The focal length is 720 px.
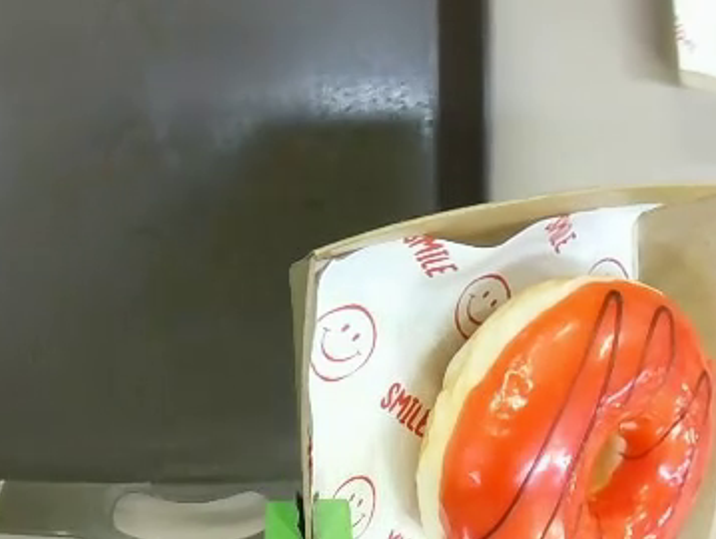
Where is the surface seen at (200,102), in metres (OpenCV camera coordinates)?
(-0.069, -0.075, 0.313)

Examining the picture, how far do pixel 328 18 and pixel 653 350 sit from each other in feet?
0.701

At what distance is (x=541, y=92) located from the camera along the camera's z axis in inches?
12.96

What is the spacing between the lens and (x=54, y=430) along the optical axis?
1.139 ft

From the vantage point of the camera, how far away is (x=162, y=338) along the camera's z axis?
13.36 inches

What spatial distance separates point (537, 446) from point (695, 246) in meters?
0.076

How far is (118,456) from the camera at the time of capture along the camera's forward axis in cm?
35.4

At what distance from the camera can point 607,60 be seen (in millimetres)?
328

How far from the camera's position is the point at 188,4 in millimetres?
301

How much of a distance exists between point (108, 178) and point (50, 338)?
86mm

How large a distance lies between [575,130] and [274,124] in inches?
5.63

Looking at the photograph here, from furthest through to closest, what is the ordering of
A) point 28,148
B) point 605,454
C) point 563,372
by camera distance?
point 28,148, point 605,454, point 563,372

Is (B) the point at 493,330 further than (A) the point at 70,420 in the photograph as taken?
No

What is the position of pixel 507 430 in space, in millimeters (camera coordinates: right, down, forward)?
(33, 34, 151)

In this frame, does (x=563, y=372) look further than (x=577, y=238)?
No

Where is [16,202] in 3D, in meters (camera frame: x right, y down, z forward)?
(-0.161, -0.034, 0.315)

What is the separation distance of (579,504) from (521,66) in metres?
0.224

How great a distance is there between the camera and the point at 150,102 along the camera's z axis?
1.020ft

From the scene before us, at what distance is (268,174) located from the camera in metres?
0.324

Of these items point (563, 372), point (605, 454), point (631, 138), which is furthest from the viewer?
point (631, 138)

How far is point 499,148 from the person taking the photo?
0.334 metres

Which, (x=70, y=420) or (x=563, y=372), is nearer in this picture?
(x=563, y=372)
